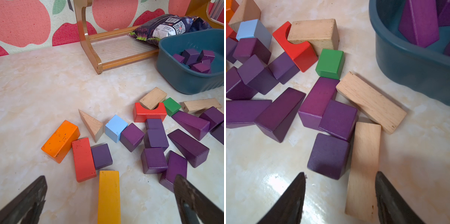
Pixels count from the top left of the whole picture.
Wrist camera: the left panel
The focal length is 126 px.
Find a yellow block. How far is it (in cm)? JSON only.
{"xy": [109, 203], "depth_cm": 16.4}
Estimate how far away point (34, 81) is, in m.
0.333
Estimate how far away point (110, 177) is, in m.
0.182
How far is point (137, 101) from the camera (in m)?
0.291
